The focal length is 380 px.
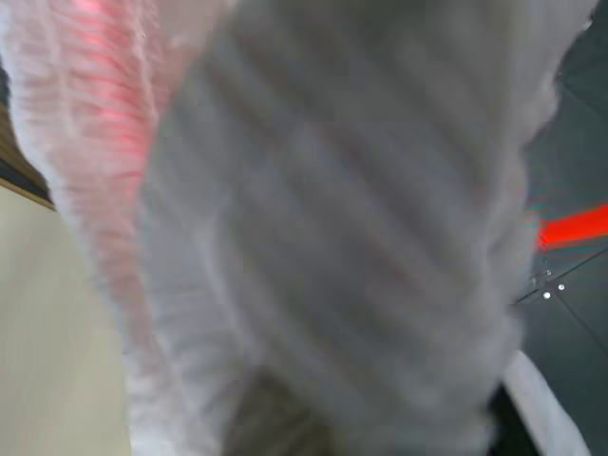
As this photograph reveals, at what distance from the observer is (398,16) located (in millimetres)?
112

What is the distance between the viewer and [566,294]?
2.965 ft

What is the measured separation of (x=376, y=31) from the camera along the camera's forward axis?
0.116m

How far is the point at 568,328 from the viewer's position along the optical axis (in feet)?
2.866

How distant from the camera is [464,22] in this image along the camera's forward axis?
0.114 meters
